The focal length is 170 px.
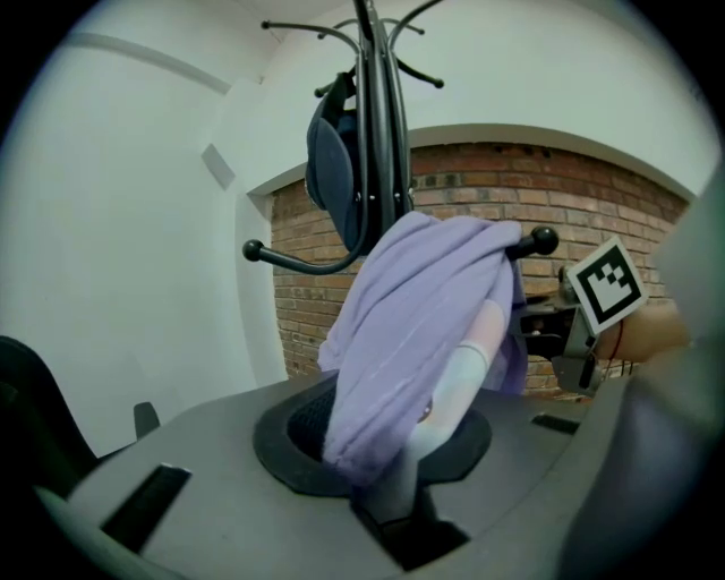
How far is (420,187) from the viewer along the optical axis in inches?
20.33

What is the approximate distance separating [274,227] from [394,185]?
85.9 cm

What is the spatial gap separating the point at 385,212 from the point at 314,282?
629mm

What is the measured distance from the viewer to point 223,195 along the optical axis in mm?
653

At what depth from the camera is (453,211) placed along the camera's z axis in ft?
1.599

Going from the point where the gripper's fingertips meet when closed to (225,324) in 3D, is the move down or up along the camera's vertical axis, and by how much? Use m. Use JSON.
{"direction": "down", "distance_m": 0.132}

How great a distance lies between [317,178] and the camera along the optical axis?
0.528 ft

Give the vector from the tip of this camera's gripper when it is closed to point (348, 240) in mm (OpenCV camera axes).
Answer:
(-24, -99, 50)

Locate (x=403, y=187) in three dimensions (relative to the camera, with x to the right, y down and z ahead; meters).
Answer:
(0.037, -0.097, 0.148)

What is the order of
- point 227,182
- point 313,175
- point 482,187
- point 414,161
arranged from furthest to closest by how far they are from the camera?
point 227,182, point 414,161, point 482,187, point 313,175

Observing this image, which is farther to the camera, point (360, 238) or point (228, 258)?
point (228, 258)

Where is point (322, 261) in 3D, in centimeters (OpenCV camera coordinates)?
(-18.0, -11.4, 70.8)

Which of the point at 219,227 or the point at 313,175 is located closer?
the point at 313,175

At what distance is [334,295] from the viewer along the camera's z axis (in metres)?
0.697

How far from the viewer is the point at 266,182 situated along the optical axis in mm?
625

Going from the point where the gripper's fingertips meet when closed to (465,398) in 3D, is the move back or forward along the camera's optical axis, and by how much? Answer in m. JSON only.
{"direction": "back", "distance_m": 0.053}

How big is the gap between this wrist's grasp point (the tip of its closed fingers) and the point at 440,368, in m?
0.053

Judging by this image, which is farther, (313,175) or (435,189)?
(435,189)

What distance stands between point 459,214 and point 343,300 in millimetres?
520

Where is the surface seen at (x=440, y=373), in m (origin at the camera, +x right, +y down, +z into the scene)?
(0.033, 0.037, 0.066)

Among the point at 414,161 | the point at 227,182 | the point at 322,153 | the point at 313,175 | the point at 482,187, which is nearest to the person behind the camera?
the point at 322,153

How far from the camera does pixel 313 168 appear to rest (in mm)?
157

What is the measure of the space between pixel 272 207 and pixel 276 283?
413 millimetres

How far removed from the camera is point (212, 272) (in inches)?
25.86

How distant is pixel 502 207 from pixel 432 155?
29.2cm

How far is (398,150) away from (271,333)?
3.181 ft

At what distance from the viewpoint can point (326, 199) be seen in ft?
0.530
